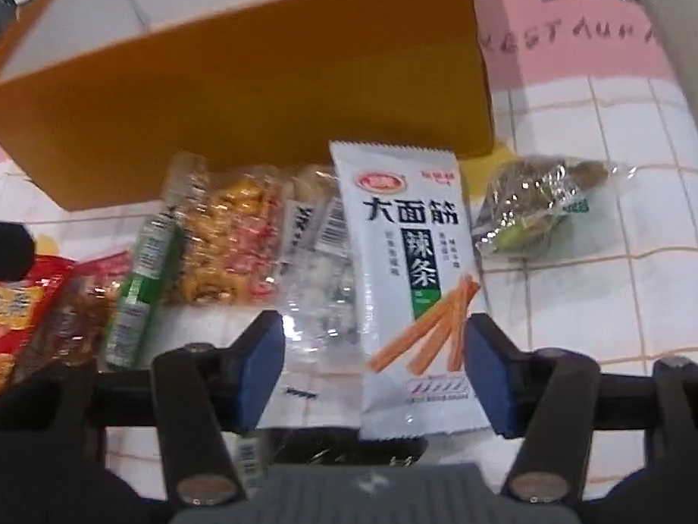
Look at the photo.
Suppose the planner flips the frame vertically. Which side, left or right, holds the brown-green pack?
right
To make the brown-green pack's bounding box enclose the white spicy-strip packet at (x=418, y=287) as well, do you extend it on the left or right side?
left
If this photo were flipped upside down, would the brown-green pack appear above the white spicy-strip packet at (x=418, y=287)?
no
